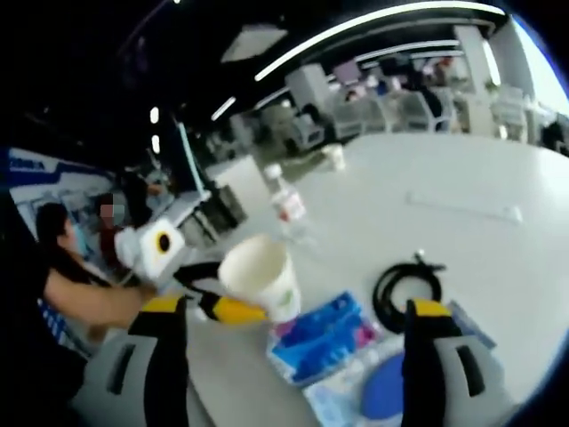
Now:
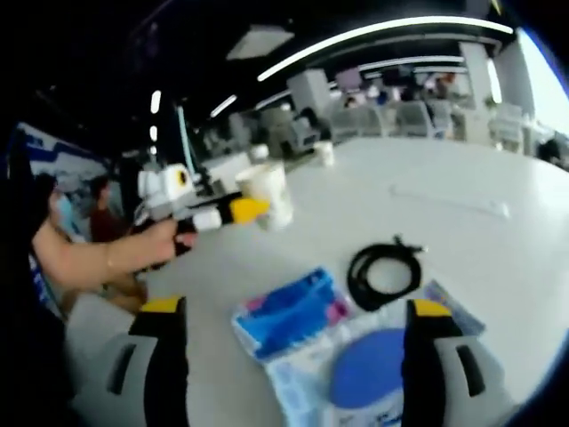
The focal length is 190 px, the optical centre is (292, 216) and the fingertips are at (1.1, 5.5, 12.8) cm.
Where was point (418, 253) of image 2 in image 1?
[438, 271]
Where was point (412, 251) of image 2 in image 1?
[432, 269]
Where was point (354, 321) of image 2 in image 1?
[382, 344]
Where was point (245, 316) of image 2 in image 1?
[279, 345]
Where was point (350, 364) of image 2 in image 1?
[379, 384]
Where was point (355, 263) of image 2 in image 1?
[379, 285]
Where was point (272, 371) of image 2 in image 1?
[309, 394]
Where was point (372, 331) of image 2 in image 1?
[398, 352]
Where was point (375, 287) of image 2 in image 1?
[399, 308]
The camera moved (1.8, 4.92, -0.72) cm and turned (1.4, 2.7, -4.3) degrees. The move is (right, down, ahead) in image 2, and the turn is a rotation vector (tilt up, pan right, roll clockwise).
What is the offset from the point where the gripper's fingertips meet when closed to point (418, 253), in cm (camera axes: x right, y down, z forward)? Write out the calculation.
In image 1: (438, 271)
Lens distortion: too large to triangulate
Estimated depth ≈ 23.3 cm
Right of the camera ≈ 18.8 cm
Down from the camera ≈ 5.5 cm
From the fingertips = (right, down, depth) - fingertips = (18.8, 5.5, 23.3) - (1.1, 5.5, 12.8) = (17.7, 0.0, 10.5) cm
Between the fingers? no
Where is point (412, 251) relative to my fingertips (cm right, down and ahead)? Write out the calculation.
In image 1: (432, 269)
Lens distortion: too large to triangulate
Estimated depth ≈ 22.2 cm
Right of the camera ≈ 16.6 cm
Down from the camera ≈ 4.8 cm
From the fingertips = (right, down, depth) - fingertips = (16.6, 4.8, 22.2) - (1.1, 5.5, 12.8) = (15.5, -0.7, 9.4) cm
Between the fingers? no
